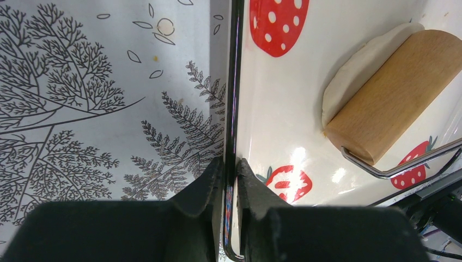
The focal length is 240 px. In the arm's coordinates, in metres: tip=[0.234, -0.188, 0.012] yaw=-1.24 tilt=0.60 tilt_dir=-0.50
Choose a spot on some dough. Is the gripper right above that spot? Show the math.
Dough: pixel (366, 61)
Spot straight below the gripper: (228, 162)
Gap right in the picture ~ 0.100 m
Gap up in the picture ~ 0.058 m
Picture right, in the arm's axes = (cos(yaw), sin(yaw)) = (cos(-1.24), sin(-1.24)) = (0.325, -0.946)
Picture up, in the arm's axes = (-sin(yaw), cos(yaw)) = (0.946, 0.325)
Move = gap right * picture right + gap up * picture up = 0.100 * (0.325, -0.946) + 0.058 * (0.946, 0.325) = (0.087, -0.076) m
Goal = tip + move = (0.234, -0.188) + (0.087, -0.076) = (0.321, -0.264) m
Length of the move = sqrt(0.087**2 + (-0.076)**2) = 0.116 m
Lined up (within 0.02 m)? 0.116 >= 0.02, so no
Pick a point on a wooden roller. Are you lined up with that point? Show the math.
Wooden roller: pixel (393, 97)
Spot straight below the gripper: (228, 162)
Gap right in the picture ~ 0.105 m
Gap up in the picture ~ 0.037 m
Picture right, in the arm's axes = (cos(yaw), sin(yaw)) = (cos(-1.24), sin(-1.24)) = (0.325, -0.946)
Picture up, in the arm's axes = (-sin(yaw), cos(yaw)) = (0.946, 0.325)
Move = gap right * picture right + gap up * picture up = 0.105 * (0.325, -0.946) + 0.037 * (0.946, 0.325) = (0.069, -0.087) m
Goal = tip + move = (0.234, -0.188) + (0.069, -0.087) = (0.303, -0.275) m
Length of the move = sqrt(0.069**2 + (-0.087)**2) = 0.111 m
Lined up (within 0.02 m)? 0.111 >= 0.02, so no
